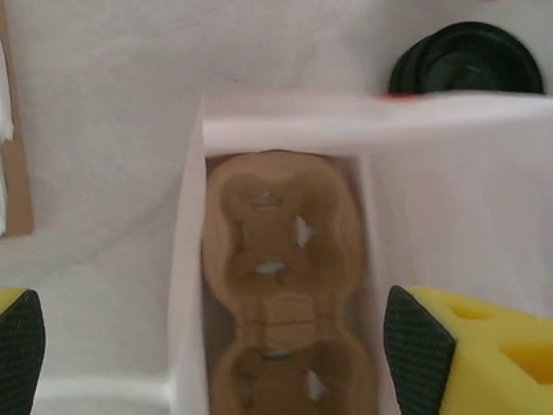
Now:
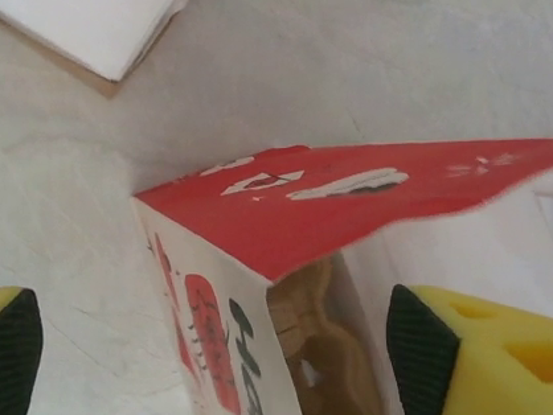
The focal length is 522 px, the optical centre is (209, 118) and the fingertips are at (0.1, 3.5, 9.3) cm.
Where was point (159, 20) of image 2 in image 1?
out of view
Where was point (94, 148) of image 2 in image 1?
[53, 277]
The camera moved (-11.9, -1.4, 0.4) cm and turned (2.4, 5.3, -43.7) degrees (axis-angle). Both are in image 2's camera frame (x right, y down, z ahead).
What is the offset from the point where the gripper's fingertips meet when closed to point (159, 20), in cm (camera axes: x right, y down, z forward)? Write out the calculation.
Same point in image 1: out of view, so can't triangulate
Depth ≈ 31.3 cm
Right of the camera = (x - centre x) × depth / focal length = (159 - 209) × 31.3 / 522 = -3.0 cm
Down from the camera = (y - centre y) × depth / focal length = (20 - 118) × 31.3 / 522 = -5.9 cm
From the fingertips = (right, down, depth) - fingertips = (-3.0, -5.9, 31.3) - (0.1, 3.5, 9.3) = (-3.1, -9.4, 22.0) cm
Between the fingers? no
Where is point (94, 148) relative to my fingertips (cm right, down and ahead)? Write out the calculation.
Same point in image 1: (53, 277)
Lens distortion: small
Without the rotation = (53, 277) rotated by (-2.4, -5.3, 43.7) degrees = (-78, 128)
Shift in x = -78 - 94 = -172 px
Pixels from centre = -78 - 209 = -287 px
Depth = (focal length × move right - pixels from centre × move ahead) / shift = (522 × (-11.9) - (-287) × 0.4) / (-172) = (-6211.8 - (-114.8)) / (-172) = -6097 / (-172) = 35.4 cm
Right of the camera = (x - centre x) × depth / focal length = (94 - 209) × 35.4 / 522 = -7.8 cm
Down from the camera = (y - centre y) × depth / focal length = (148 - 118) × 35.4 / 522 = 2.0 cm
From the fingertips = (right, down, depth) - fingertips = (-7.8, 2.0, 35.4) - (0.1, 3.5, 9.3) = (-7.9, -1.5, 26.1) cm
Between the fingers? no
